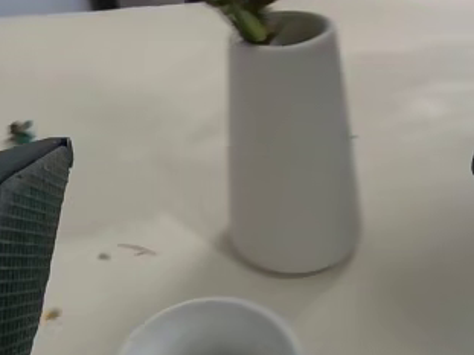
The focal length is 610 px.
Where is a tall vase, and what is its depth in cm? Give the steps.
Position in the image: (279, 201)
Edges: (289, 12), (296, 273)
Apparent size = sqrt((296 - 289)^2 + (273 - 12)^2) = 261 px
Physical size ≈ 15.2 cm
Depth = focal length * physical size / apparent size = 610 * 15.2 / 261 = 35.5 cm
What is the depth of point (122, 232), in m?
0.42
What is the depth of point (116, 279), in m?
0.38
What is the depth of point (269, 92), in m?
0.32
